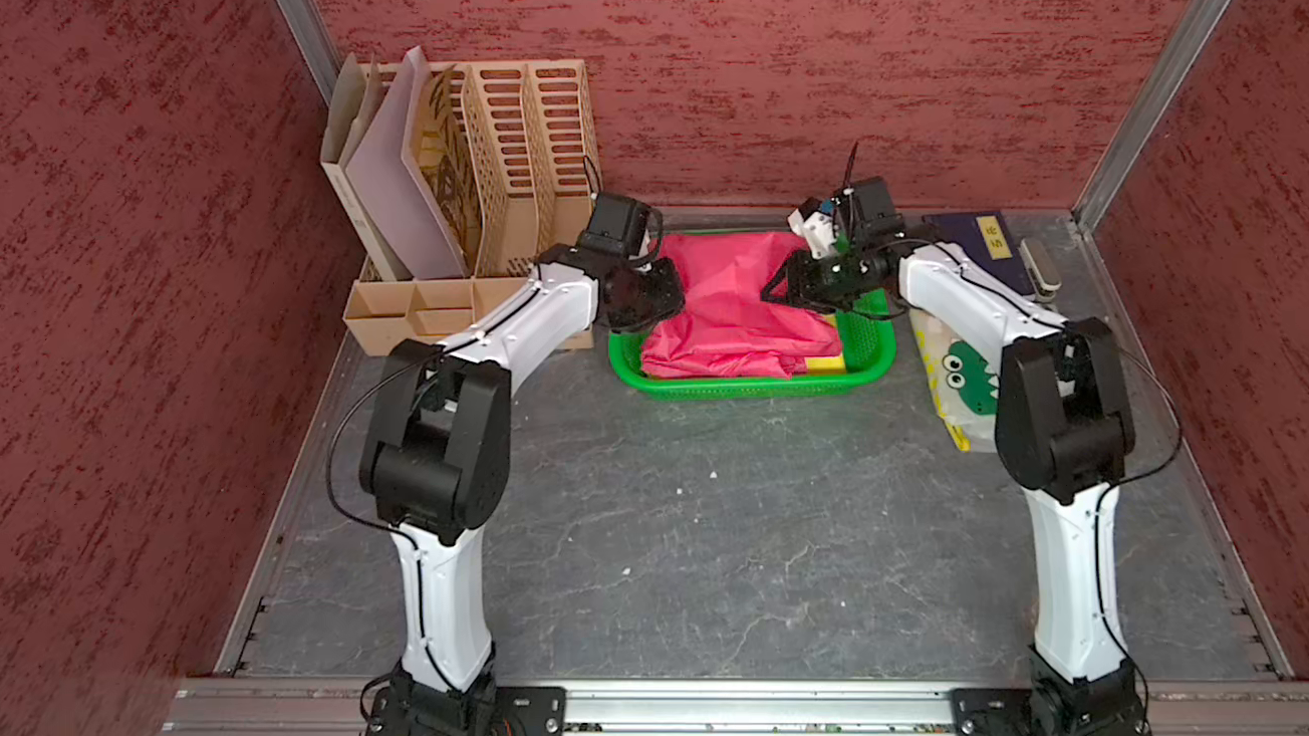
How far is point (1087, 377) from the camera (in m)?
0.62
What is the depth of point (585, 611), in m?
0.83
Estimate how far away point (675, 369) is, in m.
0.95
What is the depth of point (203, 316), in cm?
80.1
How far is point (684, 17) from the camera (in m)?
0.99
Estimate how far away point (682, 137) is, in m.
1.16
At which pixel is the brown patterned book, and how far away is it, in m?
(443, 151), 1.027 m
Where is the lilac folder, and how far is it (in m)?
(380, 173), 0.947 m
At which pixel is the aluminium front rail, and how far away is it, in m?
(1301, 730), 0.769 m
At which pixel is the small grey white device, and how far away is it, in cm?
(1037, 252), 113.3 cm
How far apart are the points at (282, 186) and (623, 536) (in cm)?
63.5
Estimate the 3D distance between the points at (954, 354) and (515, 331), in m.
0.64
